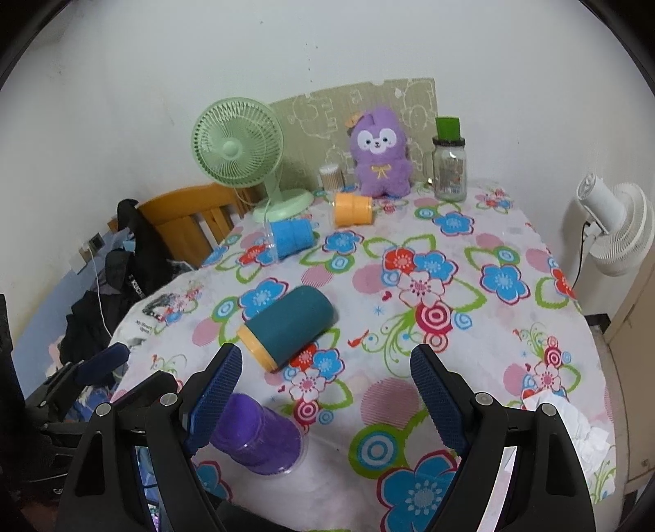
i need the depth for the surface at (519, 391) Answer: About 0.182 m.
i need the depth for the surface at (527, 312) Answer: About 0.245 m.
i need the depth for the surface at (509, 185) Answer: About 0.531 m.
